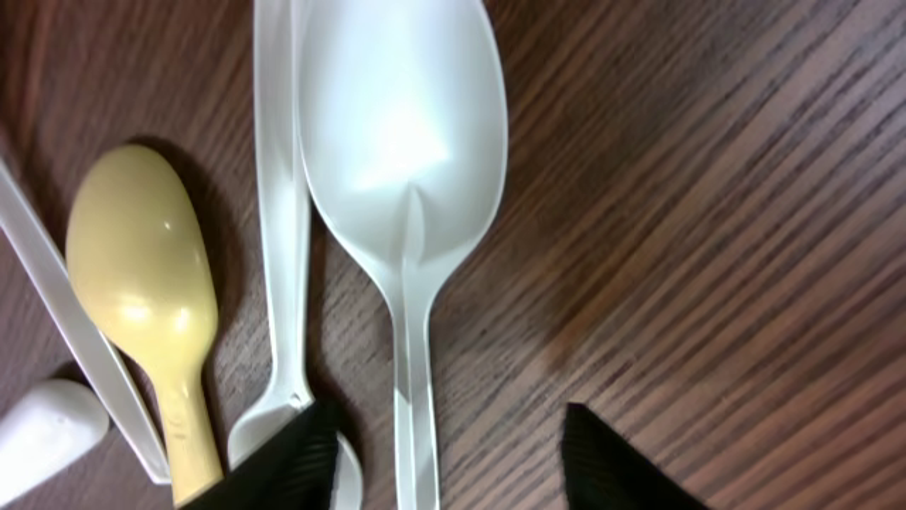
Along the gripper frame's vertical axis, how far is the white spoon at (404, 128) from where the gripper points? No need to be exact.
Up by 6 centimeters.

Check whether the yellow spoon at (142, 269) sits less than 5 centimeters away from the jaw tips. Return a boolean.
False

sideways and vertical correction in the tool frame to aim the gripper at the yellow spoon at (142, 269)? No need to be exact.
Left by 6 centimeters and up by 3 centimeters.

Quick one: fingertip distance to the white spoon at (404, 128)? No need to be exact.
Approx. 6 centimeters.

